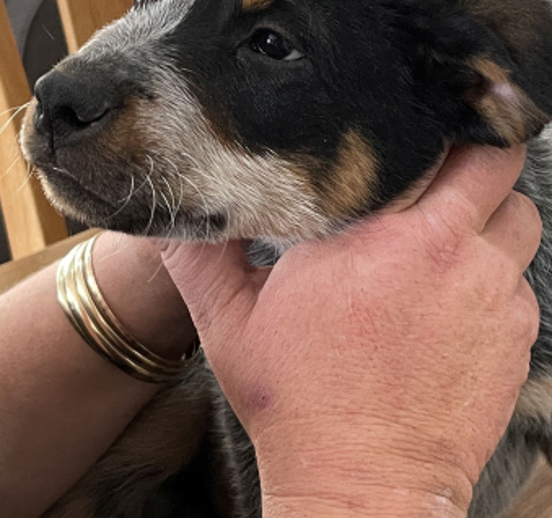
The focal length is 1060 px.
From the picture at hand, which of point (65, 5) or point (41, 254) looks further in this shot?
point (65, 5)

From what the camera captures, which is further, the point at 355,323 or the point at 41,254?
the point at 41,254

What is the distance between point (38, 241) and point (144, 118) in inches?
30.9

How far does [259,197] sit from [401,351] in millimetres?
238

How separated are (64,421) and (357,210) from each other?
328mm

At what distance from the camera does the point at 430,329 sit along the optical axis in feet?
2.23

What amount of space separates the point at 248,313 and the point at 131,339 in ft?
0.80

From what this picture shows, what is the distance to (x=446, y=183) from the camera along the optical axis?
0.77m

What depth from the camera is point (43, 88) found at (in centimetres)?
80

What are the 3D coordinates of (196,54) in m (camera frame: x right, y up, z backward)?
(-0.06, 0.17, -0.86)

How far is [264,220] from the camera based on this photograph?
34.5 inches

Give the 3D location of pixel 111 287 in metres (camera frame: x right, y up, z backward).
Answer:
(-0.14, -0.02, -0.94)

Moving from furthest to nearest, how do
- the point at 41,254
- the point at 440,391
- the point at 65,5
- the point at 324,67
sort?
the point at 65,5
the point at 41,254
the point at 324,67
the point at 440,391

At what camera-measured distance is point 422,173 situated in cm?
86

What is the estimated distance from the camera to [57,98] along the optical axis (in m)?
0.80

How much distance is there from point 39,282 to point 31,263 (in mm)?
288

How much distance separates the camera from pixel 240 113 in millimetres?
850

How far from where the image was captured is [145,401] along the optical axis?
1049 millimetres

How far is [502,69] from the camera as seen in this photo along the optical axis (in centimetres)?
76

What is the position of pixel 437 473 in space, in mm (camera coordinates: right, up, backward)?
(99, -132, -649)

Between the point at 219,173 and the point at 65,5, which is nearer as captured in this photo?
the point at 219,173

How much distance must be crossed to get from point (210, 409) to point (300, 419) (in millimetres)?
443

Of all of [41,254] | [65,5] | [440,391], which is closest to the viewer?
[440,391]
